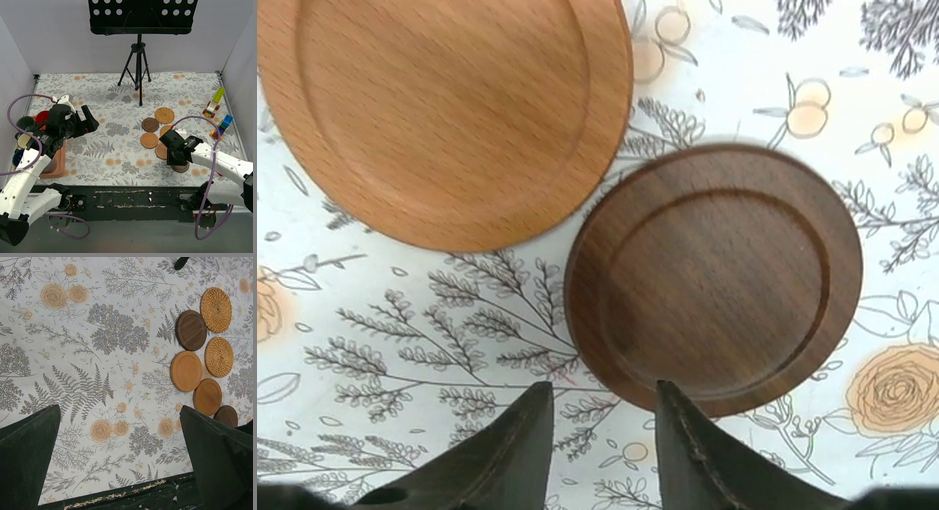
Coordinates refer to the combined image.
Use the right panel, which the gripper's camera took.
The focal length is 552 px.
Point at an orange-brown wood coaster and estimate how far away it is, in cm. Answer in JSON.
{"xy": [441, 102], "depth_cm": 13.6}
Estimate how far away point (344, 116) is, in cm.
13.7
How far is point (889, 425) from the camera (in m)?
0.201
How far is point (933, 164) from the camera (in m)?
0.156
